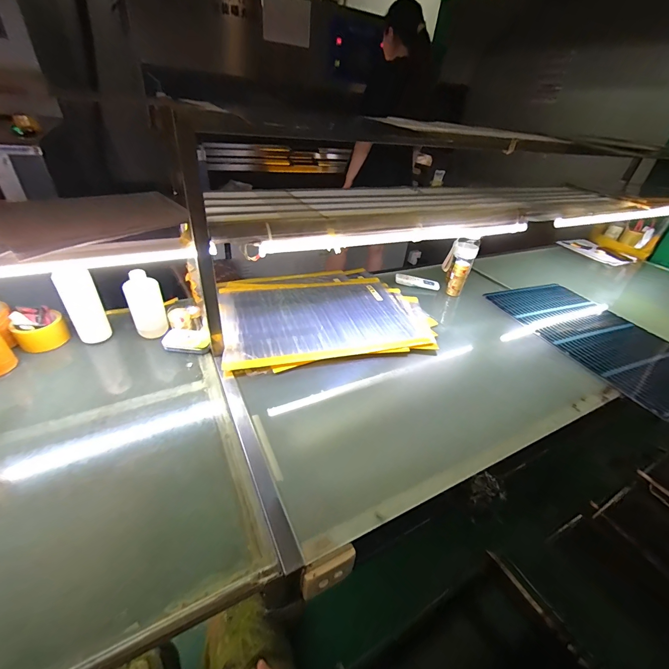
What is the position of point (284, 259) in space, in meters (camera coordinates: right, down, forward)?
(-0.289, -0.436, 1.882)

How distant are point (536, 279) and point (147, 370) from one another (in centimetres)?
191.5

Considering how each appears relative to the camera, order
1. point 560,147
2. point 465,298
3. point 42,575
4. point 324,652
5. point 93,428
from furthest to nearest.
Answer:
1. point 465,298
2. point 560,147
3. point 324,652
4. point 93,428
5. point 42,575

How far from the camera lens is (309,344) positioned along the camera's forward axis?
0.84 metres

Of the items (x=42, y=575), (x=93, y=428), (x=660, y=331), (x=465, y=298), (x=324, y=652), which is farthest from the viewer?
(x=660, y=331)

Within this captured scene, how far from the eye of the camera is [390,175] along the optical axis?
5.500ft

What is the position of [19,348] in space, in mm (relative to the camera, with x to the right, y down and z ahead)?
(-649, 29, 669)

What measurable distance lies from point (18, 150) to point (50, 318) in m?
0.73

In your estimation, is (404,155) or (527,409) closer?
(527,409)

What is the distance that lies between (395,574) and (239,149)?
1.97 metres

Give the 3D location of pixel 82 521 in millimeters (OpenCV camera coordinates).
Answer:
(-371, 276, 479)

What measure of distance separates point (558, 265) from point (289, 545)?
193.9 centimetres

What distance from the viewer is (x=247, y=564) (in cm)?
45.7

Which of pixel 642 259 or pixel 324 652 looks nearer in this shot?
pixel 324 652

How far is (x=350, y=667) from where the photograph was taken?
2.494 ft

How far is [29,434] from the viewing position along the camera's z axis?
0.56 metres

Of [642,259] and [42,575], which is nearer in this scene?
[42,575]

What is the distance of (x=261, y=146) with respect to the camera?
1.88m

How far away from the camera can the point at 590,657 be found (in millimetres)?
746

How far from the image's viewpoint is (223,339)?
786 millimetres

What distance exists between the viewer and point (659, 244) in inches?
62.37

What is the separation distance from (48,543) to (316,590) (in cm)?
39.0

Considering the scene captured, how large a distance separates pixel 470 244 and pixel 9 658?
1325 millimetres
